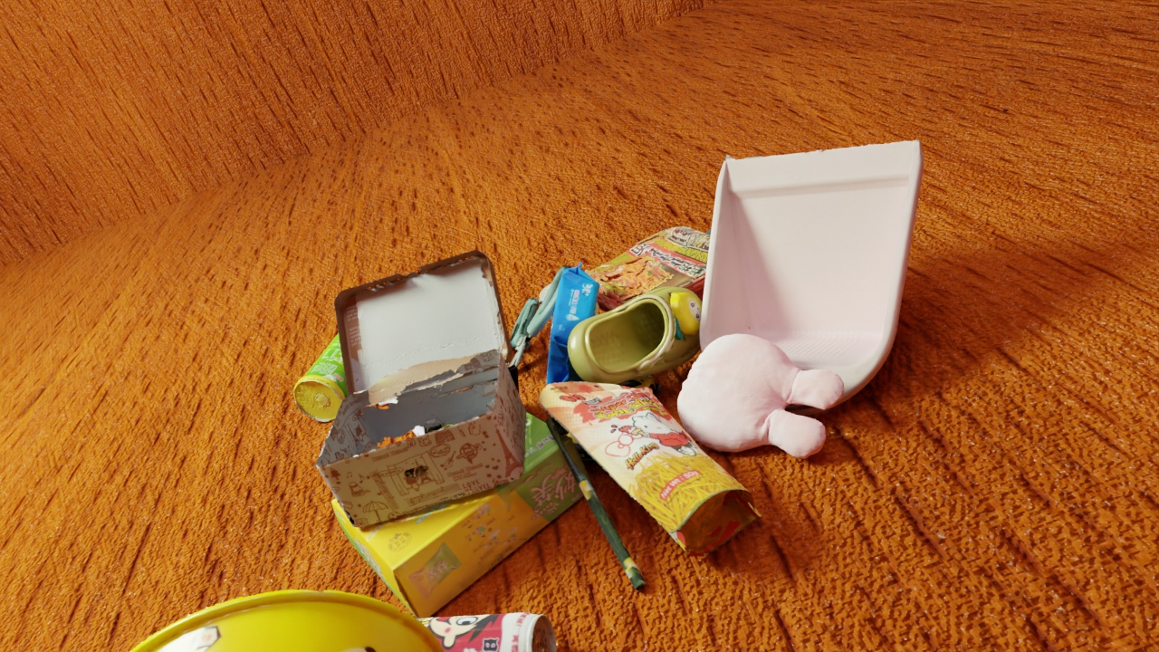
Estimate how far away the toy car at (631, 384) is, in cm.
88.9
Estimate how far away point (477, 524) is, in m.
0.786
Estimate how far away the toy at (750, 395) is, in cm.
79.9
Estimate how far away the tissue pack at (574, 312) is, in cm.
98.3
